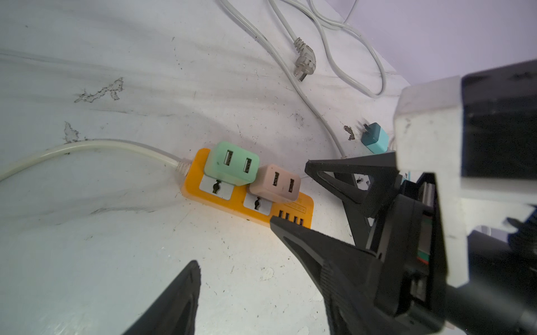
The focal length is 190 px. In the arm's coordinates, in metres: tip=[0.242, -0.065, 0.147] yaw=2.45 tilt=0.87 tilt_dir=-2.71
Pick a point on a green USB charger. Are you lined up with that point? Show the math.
Green USB charger: at (232, 165)
Where the gripper would land if lowered vertically: (206, 248)
Gap right in the image ~ 0.000 m
Gap up in the image ~ 0.067 m
Image right, in the arm's axes = (cos(yaw), sin(yaw)) = (cos(2.45), sin(2.45)) = (-0.770, 0.638)
Image up, in the arm's axes = (-sin(yaw), cos(yaw)) = (-0.638, -0.770)
Move = gap right * image right + gap up * image up = 0.000 * (-0.770, 0.638) + 0.067 * (-0.638, -0.770) = (-0.043, -0.052) m
Target = tip + move = (0.242, -0.065) + (-0.043, -0.052) = (0.199, -0.117) m
Distance to move = sqrt((-0.043)**2 + (-0.052)**2) = 0.067 m
Lined up (within 0.02 m)? 0.067 >= 0.02, so no
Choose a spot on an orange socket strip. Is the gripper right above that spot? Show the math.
Orange socket strip: at (299, 210)
Where the gripper would land if lowered vertically: (206, 248)
Gap right in the image ~ 0.104 m
Gap up in the image ~ 0.039 m
Image right, in the arm's axes = (cos(yaw), sin(yaw)) = (cos(2.45), sin(2.45)) = (-0.770, 0.638)
Image up, in the arm's axes = (-sin(yaw), cos(yaw)) = (-0.638, -0.770)
Move = gap right * image right + gap up * image up = 0.104 * (-0.770, 0.638) + 0.039 * (-0.638, -0.770) = (-0.105, 0.036) m
Target = tip + move = (0.242, -0.065) + (-0.105, 0.036) = (0.137, -0.029) m
Distance to move = sqrt((-0.105)**2 + 0.036**2) = 0.111 m
Lined up (within 0.02 m)? 0.111 >= 0.02, so no
